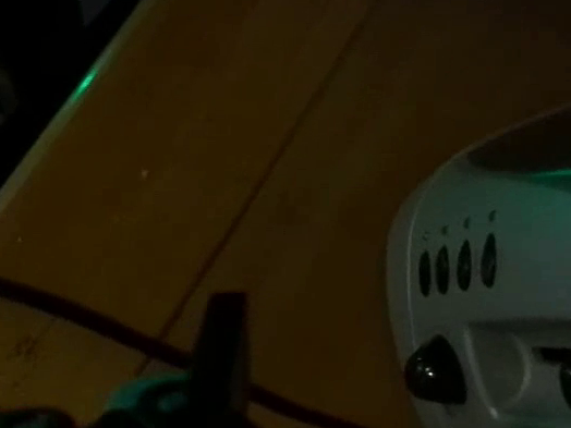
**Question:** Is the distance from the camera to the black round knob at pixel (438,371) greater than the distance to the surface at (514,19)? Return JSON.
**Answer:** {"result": false}

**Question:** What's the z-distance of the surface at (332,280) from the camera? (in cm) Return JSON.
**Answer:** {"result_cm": 33.7}

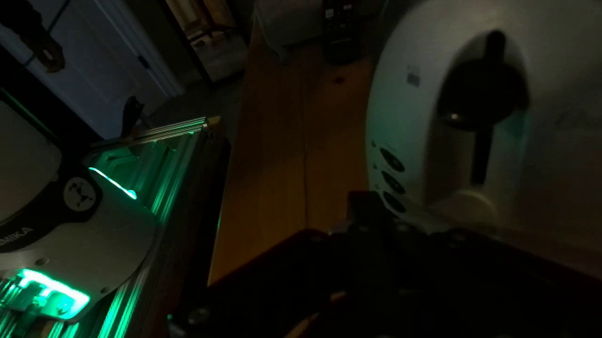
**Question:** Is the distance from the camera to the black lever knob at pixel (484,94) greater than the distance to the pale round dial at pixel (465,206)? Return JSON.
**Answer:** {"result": false}

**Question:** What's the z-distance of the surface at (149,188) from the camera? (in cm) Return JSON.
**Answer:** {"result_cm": 51.8}

